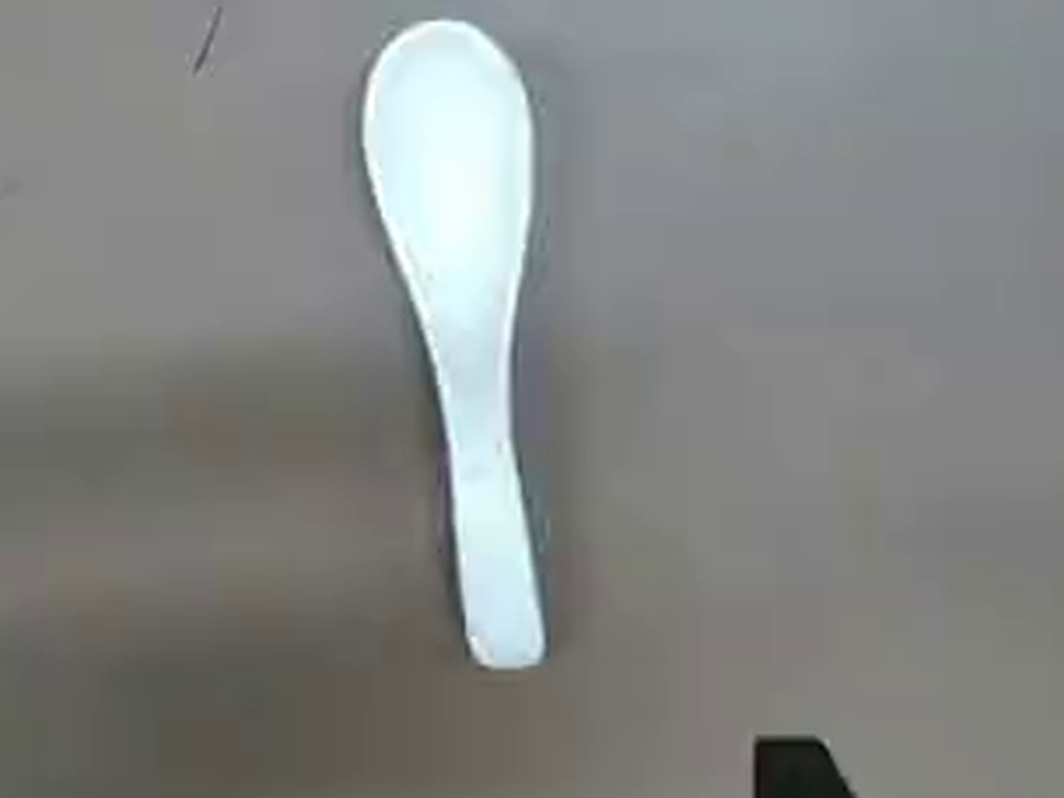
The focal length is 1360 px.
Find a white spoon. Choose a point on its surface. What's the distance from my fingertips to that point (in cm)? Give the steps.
Where the fingertips would meet: at (367, 753), depth ≈ 15.6 cm
White spoon: at (449, 106), depth ≈ 29.3 cm
Forward = object depth - fingertip depth = 29.3 - 15.6 = 13.7 cm
Right of the fingertips ≈ 1.0 cm
Down from the fingertips ≈ -9.2 cm
Distance = √(forward² + right² + down²) = √(13.7² + 1.0² + (-9.2)²) = 16.5 cm
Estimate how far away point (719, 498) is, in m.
0.31
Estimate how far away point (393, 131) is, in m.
0.29
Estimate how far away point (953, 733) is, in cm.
31.1
